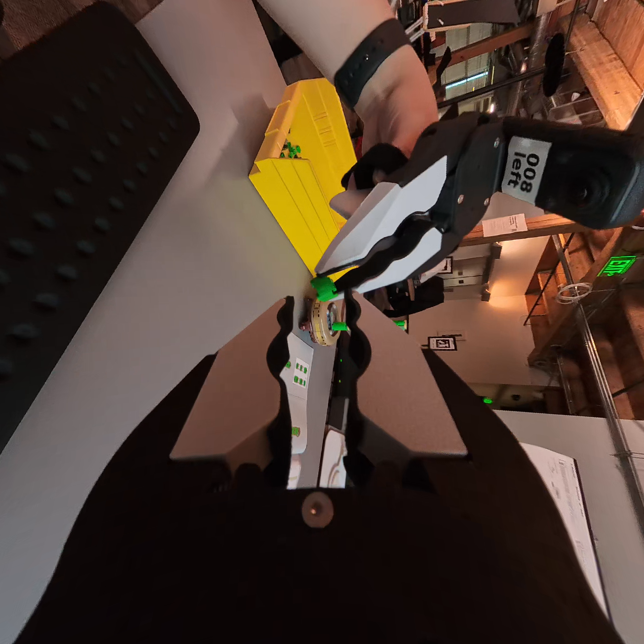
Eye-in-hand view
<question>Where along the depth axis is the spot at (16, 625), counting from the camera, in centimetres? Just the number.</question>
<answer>16.1</answer>
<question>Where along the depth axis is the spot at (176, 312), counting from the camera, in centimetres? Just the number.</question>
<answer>26.9</answer>
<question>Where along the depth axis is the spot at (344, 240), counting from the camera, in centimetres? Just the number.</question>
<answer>15.2</answer>
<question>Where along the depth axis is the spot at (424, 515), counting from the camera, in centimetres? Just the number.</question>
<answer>4.9</answer>
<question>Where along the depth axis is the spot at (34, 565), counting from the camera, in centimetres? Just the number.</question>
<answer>17.0</answer>
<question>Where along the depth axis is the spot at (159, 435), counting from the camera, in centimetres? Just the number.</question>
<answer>6.8</answer>
